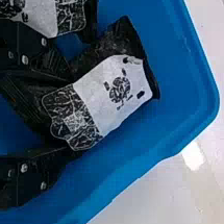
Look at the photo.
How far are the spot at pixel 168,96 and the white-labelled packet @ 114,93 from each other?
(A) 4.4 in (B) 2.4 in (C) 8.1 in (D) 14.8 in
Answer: B
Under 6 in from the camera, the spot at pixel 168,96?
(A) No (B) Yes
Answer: A
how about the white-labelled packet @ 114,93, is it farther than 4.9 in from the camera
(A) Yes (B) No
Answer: A
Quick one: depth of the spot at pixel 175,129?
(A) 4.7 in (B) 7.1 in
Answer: B
